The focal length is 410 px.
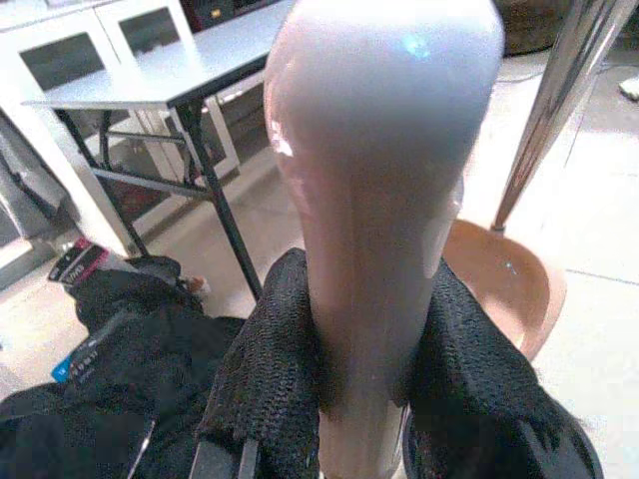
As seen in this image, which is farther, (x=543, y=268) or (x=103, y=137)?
(x=103, y=137)

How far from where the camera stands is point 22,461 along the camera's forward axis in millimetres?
568

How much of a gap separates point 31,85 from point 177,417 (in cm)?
116.5

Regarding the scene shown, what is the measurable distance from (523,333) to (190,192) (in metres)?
0.697

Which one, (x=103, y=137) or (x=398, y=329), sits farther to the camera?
(x=103, y=137)

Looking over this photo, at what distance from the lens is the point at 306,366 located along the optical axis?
6.2cm

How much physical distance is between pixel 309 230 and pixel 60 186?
1752 millimetres

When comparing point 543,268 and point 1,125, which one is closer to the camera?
point 543,268

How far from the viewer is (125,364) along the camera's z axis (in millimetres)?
793

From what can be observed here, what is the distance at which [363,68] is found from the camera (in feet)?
0.193

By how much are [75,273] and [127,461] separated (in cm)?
57.4

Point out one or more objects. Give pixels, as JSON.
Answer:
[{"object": "pale pink broom handle", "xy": [380, 201]}]

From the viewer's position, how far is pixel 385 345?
63 mm

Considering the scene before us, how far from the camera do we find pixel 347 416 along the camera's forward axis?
0.077 meters

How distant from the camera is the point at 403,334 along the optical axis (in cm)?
6.3

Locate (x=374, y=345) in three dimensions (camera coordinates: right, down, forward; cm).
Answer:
(0.8, 1.6, 6.3)

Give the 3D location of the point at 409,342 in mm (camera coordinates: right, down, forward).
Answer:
(14, 17, 65)

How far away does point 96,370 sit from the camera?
0.811 m
